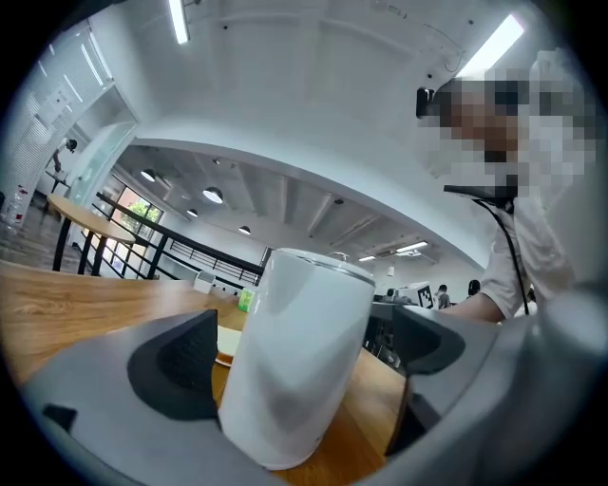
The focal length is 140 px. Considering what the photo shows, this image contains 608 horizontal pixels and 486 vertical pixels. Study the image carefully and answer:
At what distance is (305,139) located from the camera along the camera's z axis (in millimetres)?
1693

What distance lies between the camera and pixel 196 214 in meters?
5.83

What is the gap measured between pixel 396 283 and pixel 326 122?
20.840 feet

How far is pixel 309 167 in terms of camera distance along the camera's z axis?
1.57 meters

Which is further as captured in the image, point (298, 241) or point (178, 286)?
point (298, 241)

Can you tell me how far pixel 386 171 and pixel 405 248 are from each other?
3265 millimetres

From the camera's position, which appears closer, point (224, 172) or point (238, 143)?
point (238, 143)

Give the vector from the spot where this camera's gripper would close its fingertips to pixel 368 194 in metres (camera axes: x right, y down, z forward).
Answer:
(0.748, -0.639, 1.508)

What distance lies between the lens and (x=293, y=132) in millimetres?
1692

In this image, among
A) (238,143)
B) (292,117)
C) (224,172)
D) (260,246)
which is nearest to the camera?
(238,143)

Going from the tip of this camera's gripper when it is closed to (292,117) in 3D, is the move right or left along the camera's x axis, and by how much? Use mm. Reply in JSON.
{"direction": "left", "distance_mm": 215}

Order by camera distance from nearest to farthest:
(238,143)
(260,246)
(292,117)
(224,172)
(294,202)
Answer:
1. (238,143)
2. (292,117)
3. (224,172)
4. (294,202)
5. (260,246)

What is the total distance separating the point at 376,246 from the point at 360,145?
16.147 feet

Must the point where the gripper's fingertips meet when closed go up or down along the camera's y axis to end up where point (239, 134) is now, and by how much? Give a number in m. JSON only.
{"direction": "up", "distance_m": 1.493}

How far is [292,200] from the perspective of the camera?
212.85 inches

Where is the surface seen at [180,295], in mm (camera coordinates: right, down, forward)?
(-522, 223, 465)

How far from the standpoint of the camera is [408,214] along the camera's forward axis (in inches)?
66.04

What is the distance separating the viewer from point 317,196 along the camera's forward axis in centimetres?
471.9

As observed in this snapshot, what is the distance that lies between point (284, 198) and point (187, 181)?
4589 millimetres

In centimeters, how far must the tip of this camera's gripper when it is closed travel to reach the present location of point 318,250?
754.6

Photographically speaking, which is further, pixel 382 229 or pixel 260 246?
pixel 260 246

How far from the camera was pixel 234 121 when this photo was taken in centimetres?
160.0

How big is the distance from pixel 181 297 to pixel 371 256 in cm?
639.7

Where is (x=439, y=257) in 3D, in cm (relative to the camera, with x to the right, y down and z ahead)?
(465.7, 54.1, 393.9)

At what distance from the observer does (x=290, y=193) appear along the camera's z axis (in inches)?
196.54

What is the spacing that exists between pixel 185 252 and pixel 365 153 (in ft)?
28.66

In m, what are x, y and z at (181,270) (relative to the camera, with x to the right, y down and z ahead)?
(-7.025, 1.583, 6.610)
